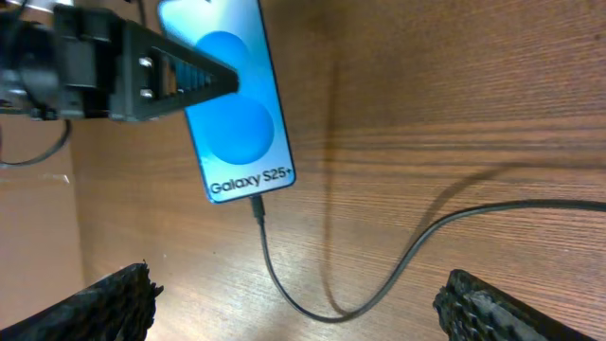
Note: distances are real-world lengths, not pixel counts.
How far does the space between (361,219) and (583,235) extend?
5.35 inches

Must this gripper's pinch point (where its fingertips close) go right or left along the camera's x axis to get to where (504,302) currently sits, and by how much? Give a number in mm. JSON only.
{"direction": "right", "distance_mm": 46}

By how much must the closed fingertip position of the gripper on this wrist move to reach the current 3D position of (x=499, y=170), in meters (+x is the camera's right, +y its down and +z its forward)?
(0.123, -0.034, 0.093)

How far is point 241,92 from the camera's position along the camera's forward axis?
0.24 m

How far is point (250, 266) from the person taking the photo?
351mm

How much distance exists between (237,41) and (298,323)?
0.27m

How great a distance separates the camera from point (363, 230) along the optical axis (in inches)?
9.94

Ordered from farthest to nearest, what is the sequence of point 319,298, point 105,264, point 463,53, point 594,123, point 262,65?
point 105,264 → point 319,298 → point 262,65 → point 463,53 → point 594,123

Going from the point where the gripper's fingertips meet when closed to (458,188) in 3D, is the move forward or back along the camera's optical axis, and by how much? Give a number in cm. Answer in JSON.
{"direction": "forward", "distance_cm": 10.9}

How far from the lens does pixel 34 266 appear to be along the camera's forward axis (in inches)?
28.67

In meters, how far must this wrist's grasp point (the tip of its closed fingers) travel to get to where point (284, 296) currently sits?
0.24

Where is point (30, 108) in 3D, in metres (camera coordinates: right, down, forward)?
(-0.186, -0.042, 0.211)

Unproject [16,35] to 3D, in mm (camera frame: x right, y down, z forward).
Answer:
(-178, -84, 192)

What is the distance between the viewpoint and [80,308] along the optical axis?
66 millimetres

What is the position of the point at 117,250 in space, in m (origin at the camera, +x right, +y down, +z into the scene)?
(-0.374, 0.166, 0.626)

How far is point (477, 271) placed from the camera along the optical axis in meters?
0.20

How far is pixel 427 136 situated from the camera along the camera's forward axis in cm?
21.4

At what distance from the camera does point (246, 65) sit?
0.772 ft

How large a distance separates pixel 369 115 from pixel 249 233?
193 mm

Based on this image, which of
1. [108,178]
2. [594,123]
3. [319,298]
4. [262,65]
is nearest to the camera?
[594,123]

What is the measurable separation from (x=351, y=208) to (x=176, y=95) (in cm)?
16.3

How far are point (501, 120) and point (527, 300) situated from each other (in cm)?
11.0

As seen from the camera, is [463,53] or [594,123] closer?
[594,123]

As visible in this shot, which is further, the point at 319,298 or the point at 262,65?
the point at 319,298

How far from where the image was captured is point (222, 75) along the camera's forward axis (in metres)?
0.23

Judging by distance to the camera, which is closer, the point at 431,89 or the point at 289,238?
the point at 431,89

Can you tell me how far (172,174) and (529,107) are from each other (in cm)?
42.6
